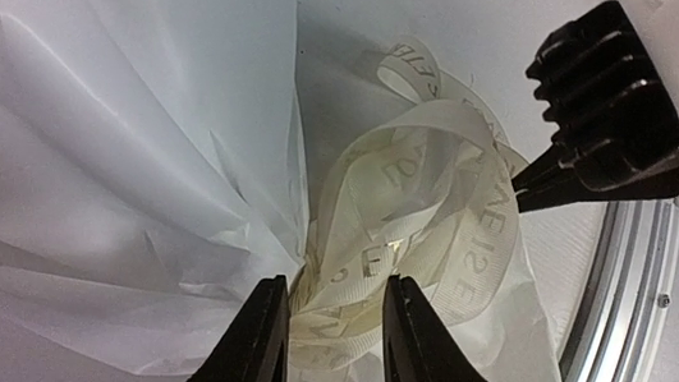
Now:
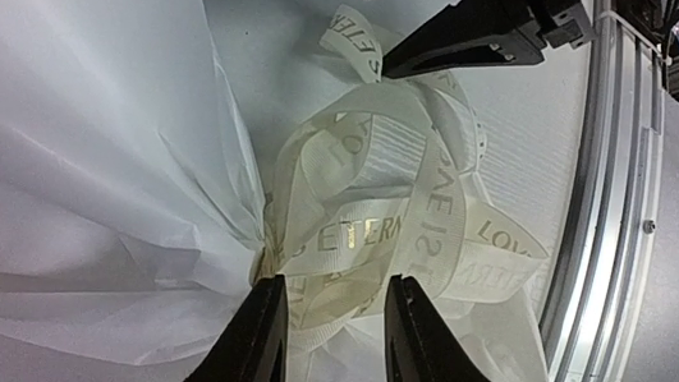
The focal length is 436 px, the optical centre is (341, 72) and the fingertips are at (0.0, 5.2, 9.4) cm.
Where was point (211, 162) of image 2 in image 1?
[263, 166]
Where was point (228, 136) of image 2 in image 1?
[284, 141]
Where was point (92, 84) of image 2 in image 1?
[163, 56]
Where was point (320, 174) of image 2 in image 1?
[368, 193]
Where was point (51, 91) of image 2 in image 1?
[121, 51]
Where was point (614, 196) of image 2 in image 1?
[633, 267]
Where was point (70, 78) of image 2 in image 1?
[143, 43]
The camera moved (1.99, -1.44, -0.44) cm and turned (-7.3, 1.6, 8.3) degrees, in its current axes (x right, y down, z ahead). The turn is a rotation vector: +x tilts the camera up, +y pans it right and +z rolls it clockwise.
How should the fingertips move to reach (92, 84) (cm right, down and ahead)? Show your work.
In image 1: (163, 56)
Lens distortion: large, but it mostly cancels out here
Corrected for the turn = (163, 56) rotated by (7.3, -1.6, -8.3) degrees = (142, 27)
Parallax in y = 27 − 84 = -57 px
Pixels from centre = 27 − 72 = -45 px
Depth = (focal length × move down − pixels from centre × move ahead) ÷ parallax = (436 × (-1.44) − (-45) × (-0.44)) ÷ (-57) = (-627.84 − 19.8) ÷ (-57) = -647.64 ÷ (-57) = 11.4 cm
Right of the camera ≈ -7.3 cm
Down from the camera ≈ 0.4 cm
From the fingertips = (right, down, depth) − fingertips = (-7.3, 0.4, 11.4) − (0.0, 5.2, 9.4) = (-7.3, -4.8, 2.0) cm
Between the fingers? no
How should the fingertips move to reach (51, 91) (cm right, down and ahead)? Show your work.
In image 1: (121, 51)
Lens distortion: large, but it mostly cancels out here
Corrected for the turn = (121, 51) rotated by (7.3, -1.6, -8.3) degrees = (98, 28)
Parallax in y = 28 − 91 = -63 px
Pixels from centre = 28 − 72 = -44 px
Depth = (focal length × move down − pixels from centre × move ahead) ÷ parallax = (436 × (-1.44) − (-44) × (-0.44)) ÷ (-63) = (-627.84 − 19.36) ÷ (-63) = -647.2 ÷ (-63) = 10.3 cm
Right of the camera ≈ -8.1 cm
Down from the camera ≈ 0.5 cm
From the fingertips = (right, down, depth) − fingertips = (-8.1, 0.5, 10.3) − (0.0, 5.2, 9.4) = (-8.1, -4.7, 0.9) cm
Between the fingers? no
